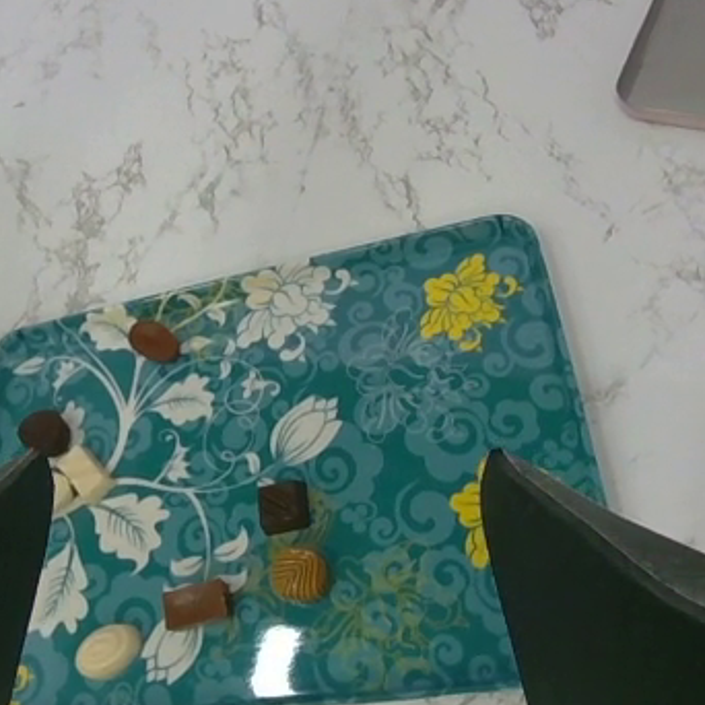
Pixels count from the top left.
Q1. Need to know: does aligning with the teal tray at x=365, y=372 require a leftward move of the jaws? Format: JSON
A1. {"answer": false}

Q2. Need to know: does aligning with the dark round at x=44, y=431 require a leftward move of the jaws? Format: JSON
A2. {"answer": true}

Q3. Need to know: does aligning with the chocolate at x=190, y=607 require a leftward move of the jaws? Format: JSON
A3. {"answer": true}

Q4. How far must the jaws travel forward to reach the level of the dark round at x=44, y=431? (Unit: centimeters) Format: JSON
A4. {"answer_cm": 22.0}

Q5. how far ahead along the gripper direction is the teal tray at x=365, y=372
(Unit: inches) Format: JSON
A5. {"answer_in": 8.9}

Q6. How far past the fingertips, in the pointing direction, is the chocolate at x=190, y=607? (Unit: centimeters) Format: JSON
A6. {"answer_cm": 10.0}

